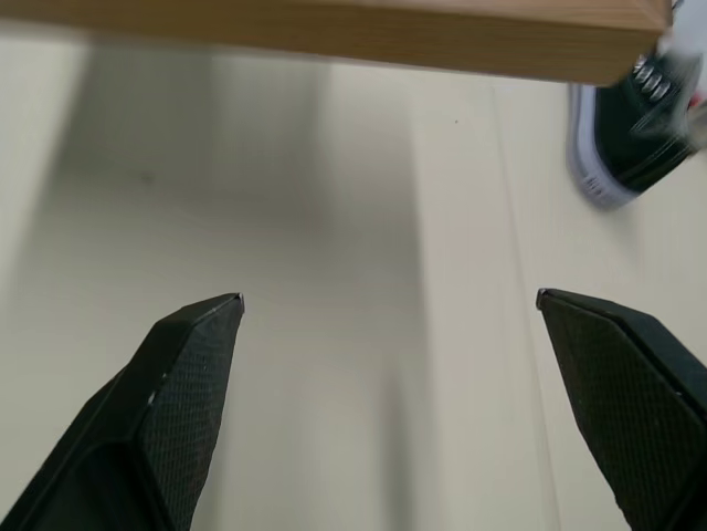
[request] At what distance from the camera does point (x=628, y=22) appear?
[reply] The range from the camera to point (x=628, y=22) is 0.099 meters.
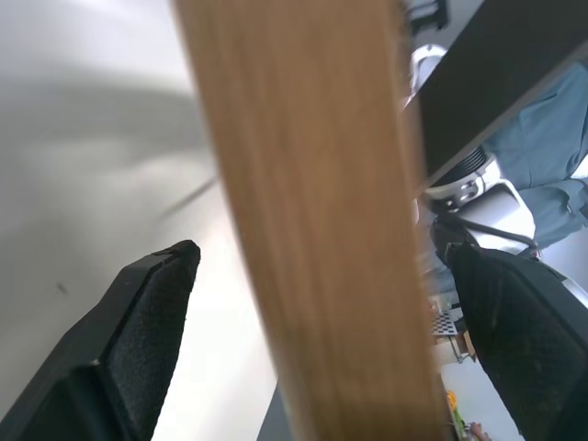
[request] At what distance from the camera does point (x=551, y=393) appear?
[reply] The range from the camera to point (x=551, y=393) is 0.062 meters.
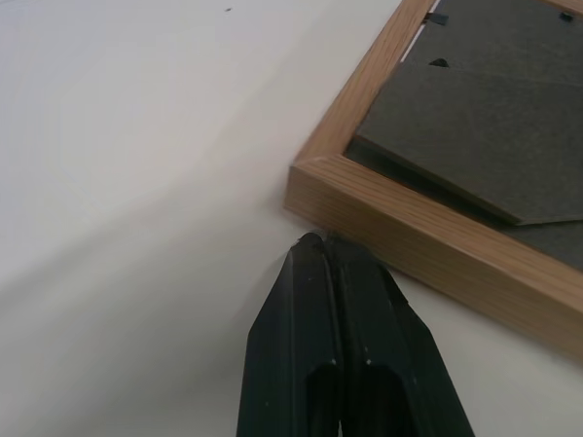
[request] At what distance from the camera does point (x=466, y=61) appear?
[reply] The range from the camera to point (x=466, y=61) is 0.120 meters.
